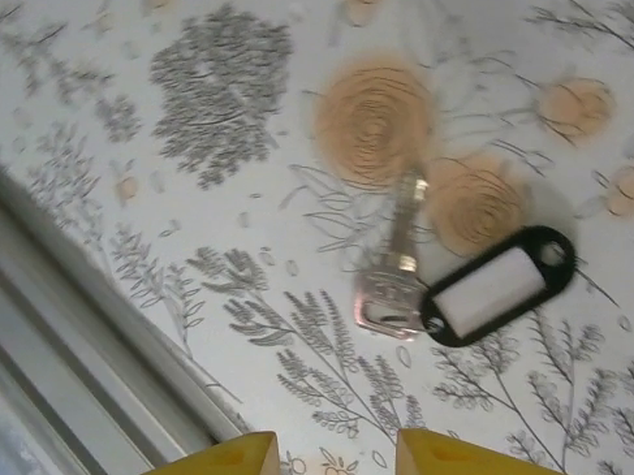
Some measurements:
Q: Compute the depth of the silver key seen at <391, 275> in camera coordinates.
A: Roughly 16.1 centimeters.
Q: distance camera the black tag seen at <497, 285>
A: Roughly 14.8 centimeters.
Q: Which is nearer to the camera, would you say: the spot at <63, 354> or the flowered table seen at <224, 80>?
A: The flowered table seen at <224, 80>.
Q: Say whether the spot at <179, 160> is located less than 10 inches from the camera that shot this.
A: Yes.
